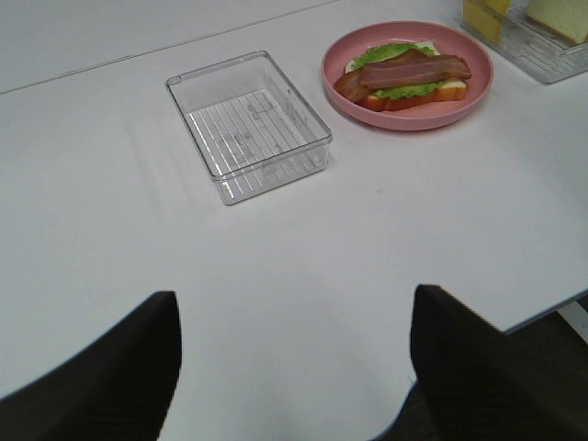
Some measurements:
How far away does the spot at 38,237 sit from the point where this was shot? (Unit: mm) Number only.
461
Depth reading at the spot at 26,300? (Unit: mm) Number only.
414
Range to the spot at 365,354? (Unit: mm) Number only.
363
Depth order question: does the spot at 514,412 come after the spot at 223,249 going away from the camera? Return a boolean.
False
